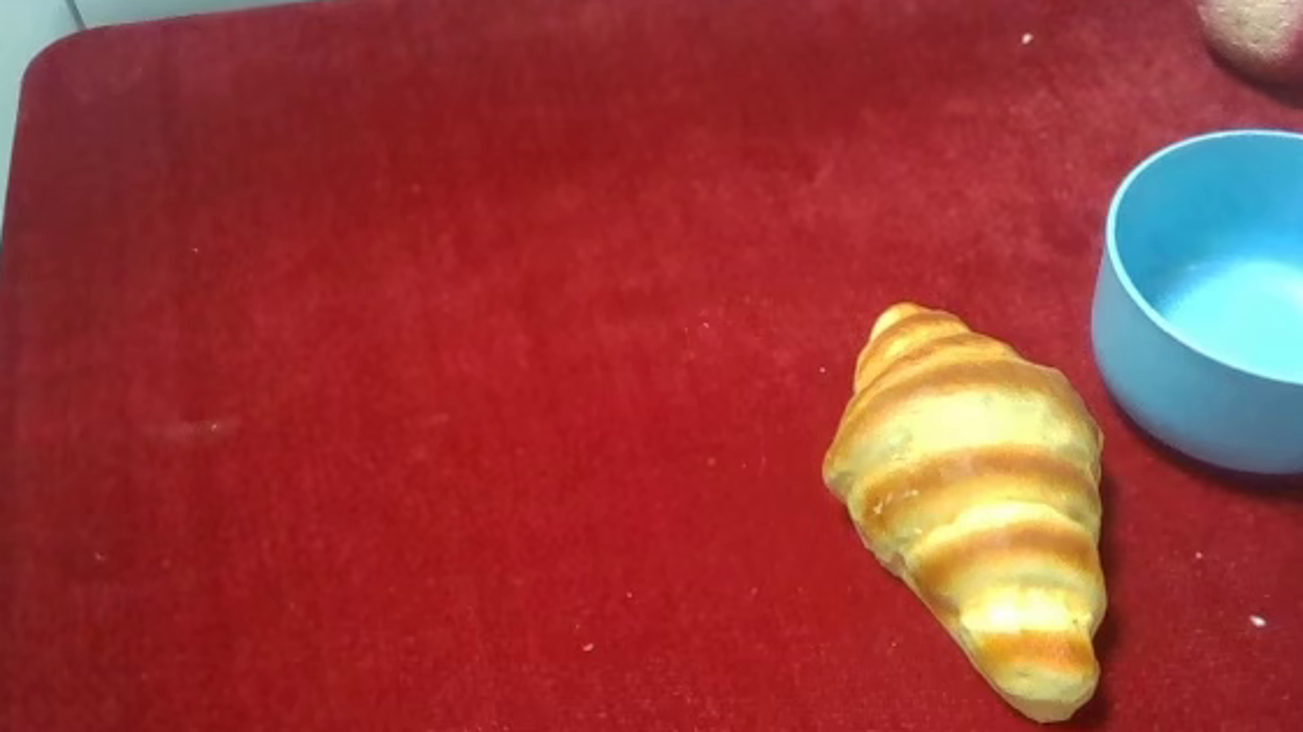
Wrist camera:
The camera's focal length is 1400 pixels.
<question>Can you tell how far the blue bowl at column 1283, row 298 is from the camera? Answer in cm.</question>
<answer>46.0 cm.</answer>
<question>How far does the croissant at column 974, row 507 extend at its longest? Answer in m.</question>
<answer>0.108 m.</answer>
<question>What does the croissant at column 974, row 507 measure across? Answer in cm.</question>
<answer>7.0 cm.</answer>
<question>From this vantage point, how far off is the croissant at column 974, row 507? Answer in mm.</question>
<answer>378 mm.</answer>
